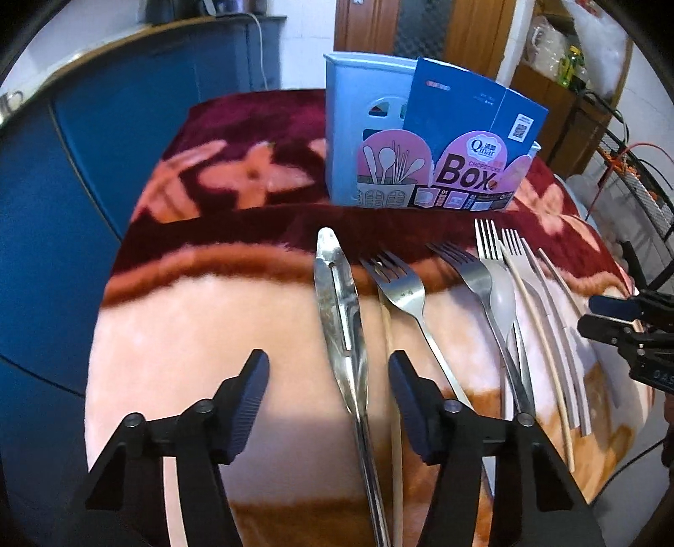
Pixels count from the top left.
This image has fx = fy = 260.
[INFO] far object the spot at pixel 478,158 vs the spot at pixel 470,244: the spot at pixel 470,244
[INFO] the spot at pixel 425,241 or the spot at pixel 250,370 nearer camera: the spot at pixel 250,370
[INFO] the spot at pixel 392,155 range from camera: 149 millimetres
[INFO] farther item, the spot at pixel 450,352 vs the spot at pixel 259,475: the spot at pixel 450,352
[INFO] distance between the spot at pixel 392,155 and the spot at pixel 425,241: 63 millimetres
